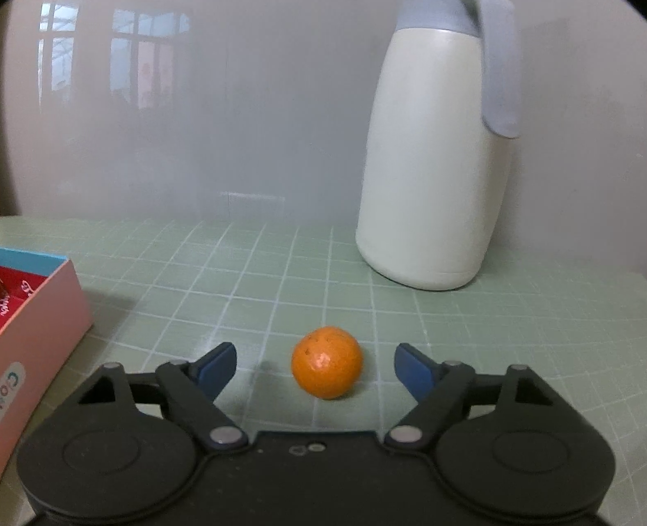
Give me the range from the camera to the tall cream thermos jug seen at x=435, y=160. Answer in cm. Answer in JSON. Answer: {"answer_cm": 20}
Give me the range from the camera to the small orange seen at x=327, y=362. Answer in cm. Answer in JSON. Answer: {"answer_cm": 14}
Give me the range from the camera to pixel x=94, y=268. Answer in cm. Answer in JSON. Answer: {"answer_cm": 24}
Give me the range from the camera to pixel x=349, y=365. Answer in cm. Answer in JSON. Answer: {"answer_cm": 14}
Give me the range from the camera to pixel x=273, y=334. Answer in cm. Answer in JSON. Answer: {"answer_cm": 20}
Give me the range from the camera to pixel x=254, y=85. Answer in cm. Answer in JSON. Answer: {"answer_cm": 29}
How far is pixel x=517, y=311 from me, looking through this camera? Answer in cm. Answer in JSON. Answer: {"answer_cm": 23}
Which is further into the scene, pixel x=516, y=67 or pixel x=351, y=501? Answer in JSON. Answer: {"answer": "pixel x=516, y=67"}
